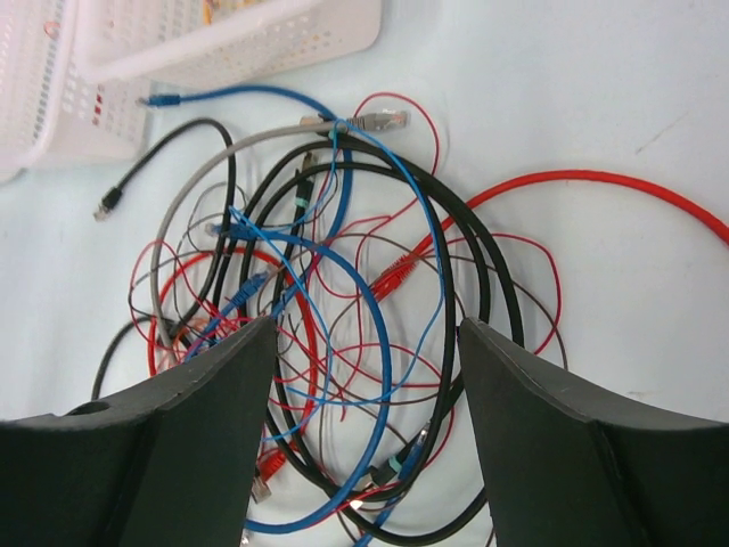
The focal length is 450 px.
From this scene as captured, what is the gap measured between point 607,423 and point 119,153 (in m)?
0.491

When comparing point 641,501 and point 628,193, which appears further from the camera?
point 628,193

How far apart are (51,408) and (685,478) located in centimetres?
61.0

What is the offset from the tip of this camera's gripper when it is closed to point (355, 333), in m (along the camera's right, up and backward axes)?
(-0.009, -0.024, -0.169)

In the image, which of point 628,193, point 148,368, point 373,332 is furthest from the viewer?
point 148,368

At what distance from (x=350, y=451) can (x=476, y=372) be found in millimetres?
214

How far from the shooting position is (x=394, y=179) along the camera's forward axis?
321 millimetres

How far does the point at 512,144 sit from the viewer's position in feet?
0.928

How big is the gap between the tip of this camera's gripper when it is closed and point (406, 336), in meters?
0.157

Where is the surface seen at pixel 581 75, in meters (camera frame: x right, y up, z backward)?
(0.128, 0.122, -0.267)

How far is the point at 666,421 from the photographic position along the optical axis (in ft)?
0.210

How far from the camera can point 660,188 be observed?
0.774ft

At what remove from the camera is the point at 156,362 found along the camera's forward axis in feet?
1.337

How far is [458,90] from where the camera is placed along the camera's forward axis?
0.305 metres

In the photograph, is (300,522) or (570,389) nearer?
(570,389)

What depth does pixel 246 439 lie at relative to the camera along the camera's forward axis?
0.372 ft

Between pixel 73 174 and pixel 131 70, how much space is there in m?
0.283

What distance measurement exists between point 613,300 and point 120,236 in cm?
46.3

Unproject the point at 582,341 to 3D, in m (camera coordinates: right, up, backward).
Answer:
(0.121, -0.037, -0.251)

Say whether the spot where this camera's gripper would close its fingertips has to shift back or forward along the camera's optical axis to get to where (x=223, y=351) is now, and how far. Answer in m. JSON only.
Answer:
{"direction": "back", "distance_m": 0.042}

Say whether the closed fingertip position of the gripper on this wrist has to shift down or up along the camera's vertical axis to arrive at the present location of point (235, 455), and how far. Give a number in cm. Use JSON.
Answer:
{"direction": "down", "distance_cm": 2.5}

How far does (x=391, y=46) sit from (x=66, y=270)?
1.454 ft

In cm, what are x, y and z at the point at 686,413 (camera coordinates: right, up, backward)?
(16.1, -7.0, -22.4)

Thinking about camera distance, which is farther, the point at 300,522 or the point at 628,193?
the point at 300,522

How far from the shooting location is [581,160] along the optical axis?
0.262 meters

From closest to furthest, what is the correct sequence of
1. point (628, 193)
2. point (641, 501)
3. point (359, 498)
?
point (641, 501), point (628, 193), point (359, 498)

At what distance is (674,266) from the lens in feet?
0.767
